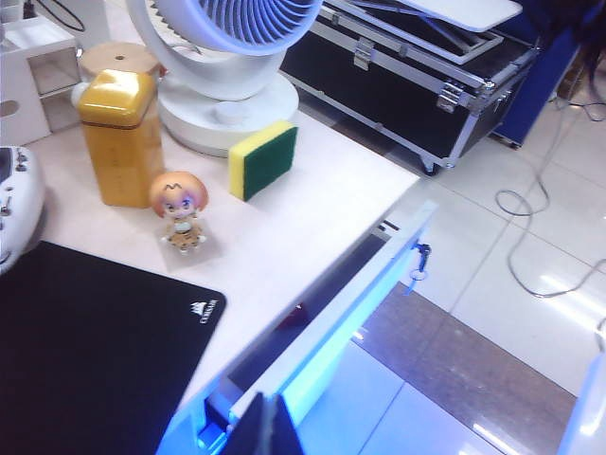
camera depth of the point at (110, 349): 391 mm
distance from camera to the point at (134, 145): 459 mm
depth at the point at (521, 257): 1618 mm
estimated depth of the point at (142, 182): 495 mm
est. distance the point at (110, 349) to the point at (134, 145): 209 mm
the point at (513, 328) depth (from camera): 1386 mm
